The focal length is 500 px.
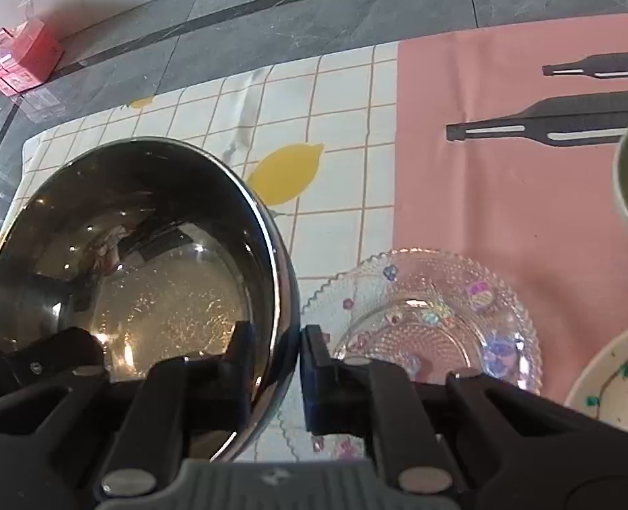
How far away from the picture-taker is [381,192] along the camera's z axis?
33.3 cm

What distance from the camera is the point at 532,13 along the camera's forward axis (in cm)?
85.5

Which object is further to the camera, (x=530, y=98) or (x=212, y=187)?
(x=530, y=98)

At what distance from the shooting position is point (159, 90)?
1189 mm

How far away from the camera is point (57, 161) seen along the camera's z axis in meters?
0.507

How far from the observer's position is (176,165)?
15.5cm

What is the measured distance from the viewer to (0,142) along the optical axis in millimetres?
1491

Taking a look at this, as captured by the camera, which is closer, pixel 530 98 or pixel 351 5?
pixel 530 98

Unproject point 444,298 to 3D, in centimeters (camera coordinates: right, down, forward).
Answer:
(7.5, 2.5, 28.4)

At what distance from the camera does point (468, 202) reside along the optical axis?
305 mm

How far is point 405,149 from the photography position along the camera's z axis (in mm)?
339

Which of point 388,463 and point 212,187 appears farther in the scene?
point 212,187

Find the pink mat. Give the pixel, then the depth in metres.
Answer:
(523, 201), 0.290 metres

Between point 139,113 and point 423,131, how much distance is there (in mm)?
299

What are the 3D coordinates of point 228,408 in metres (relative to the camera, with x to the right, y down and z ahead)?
(-0.016, 0.029, 0.090)

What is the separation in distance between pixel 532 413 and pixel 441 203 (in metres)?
0.247

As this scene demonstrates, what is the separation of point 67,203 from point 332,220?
19.9 centimetres

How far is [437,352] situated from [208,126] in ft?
0.913

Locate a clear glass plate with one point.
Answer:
(429, 309)
